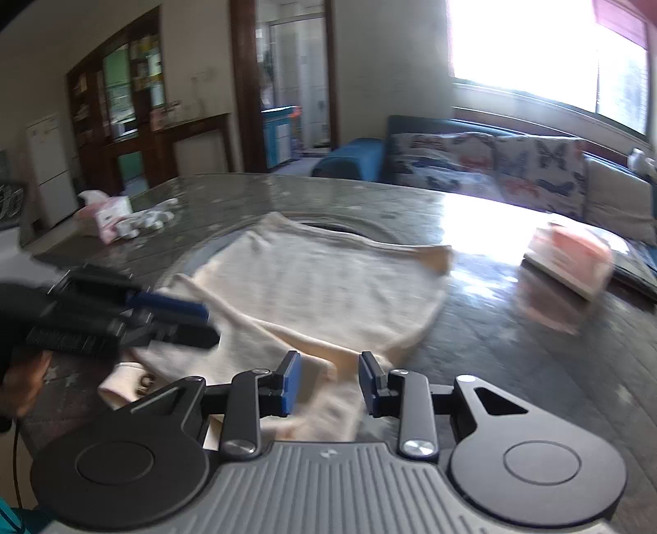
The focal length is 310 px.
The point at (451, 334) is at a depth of 254 millimetres.
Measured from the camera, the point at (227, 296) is 314 millimetres away.
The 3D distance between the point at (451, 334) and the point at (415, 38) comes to 2006 millimetres.
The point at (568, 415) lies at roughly 168 millimetres from the camera.
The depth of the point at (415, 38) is 1397 millimetres.
